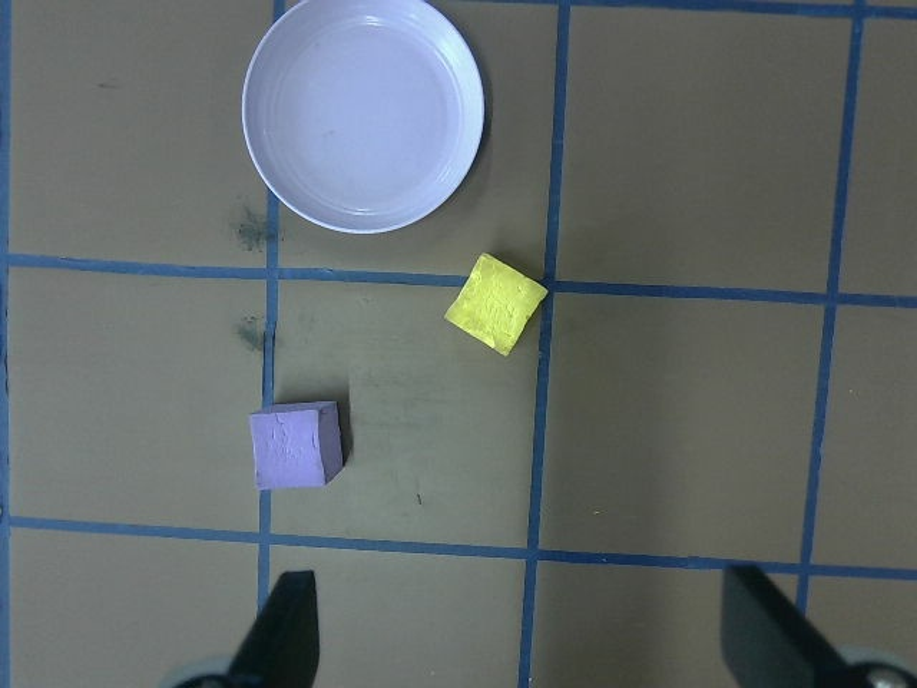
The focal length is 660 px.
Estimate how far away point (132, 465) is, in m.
0.595
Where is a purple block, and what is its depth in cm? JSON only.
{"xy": [294, 436], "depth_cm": 52.8}
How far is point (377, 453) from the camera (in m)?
0.587
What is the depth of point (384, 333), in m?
0.579
